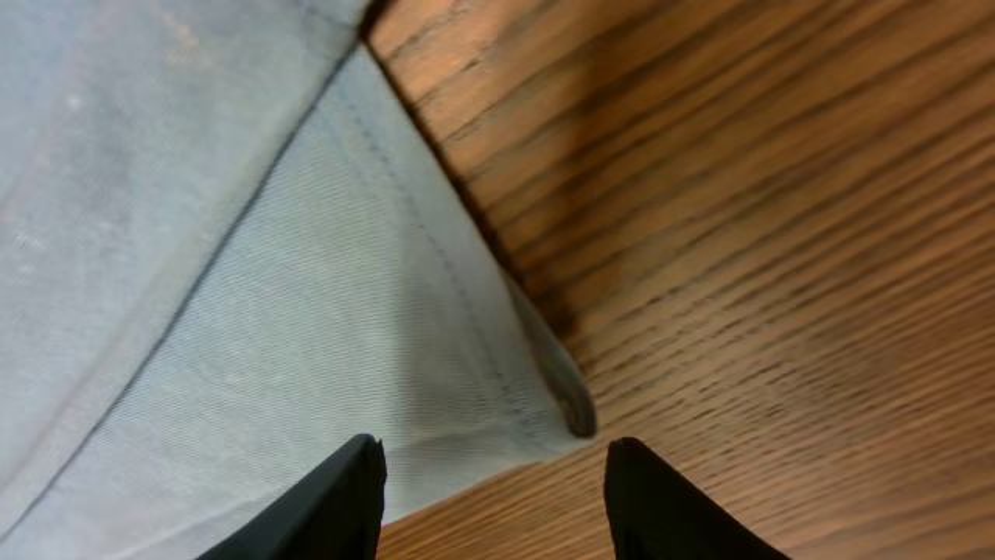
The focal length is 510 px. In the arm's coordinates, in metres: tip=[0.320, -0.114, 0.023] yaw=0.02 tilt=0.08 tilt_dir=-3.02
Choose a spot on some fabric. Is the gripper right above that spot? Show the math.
Fabric: pixel (254, 288)
Where the gripper would land: (502, 368)
Offset right in the image: about -0.061 m
Offset up in the image: about 0.017 m
Image right, in the arm's axes = (cos(yaw), sin(yaw)) = (cos(0.02), sin(0.02)) = (1.000, 0.020)
Image up, in the arm's axes = (-sin(yaw), cos(yaw)) = (-0.020, 1.000)
Move = offset right * image right + offset up * image up = -0.061 * (1.000, 0.020) + 0.017 * (-0.020, 1.000) = (-0.061, 0.016) m
New position = tip + move = (0.320, -0.114) + (-0.061, 0.016) = (0.259, -0.098) m
Length of the move = sqrt((-0.061)^2 + 0.016^2) = 0.063 m
Lined up (within 0.02 m)? 0.063 >= 0.02, so no
